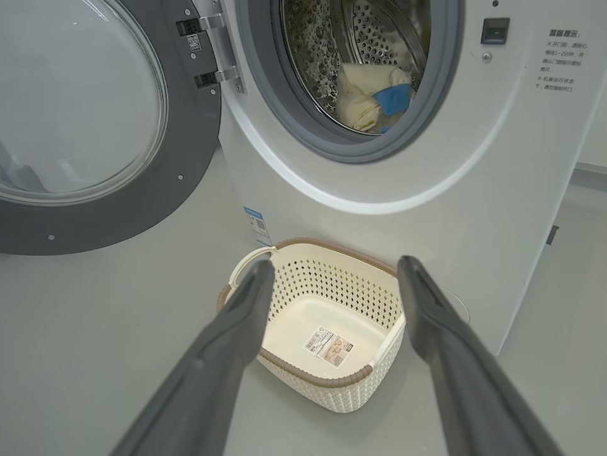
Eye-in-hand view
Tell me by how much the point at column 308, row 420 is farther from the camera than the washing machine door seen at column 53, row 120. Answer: 6.2 cm
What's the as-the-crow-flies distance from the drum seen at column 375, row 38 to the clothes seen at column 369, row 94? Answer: 20.4 cm
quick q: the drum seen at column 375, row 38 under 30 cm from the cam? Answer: No
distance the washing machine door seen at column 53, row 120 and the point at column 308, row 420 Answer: 53.5 cm
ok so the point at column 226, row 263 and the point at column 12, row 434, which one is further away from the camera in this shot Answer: The point at column 226, row 263
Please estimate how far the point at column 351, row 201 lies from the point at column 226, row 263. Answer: 42.5 cm
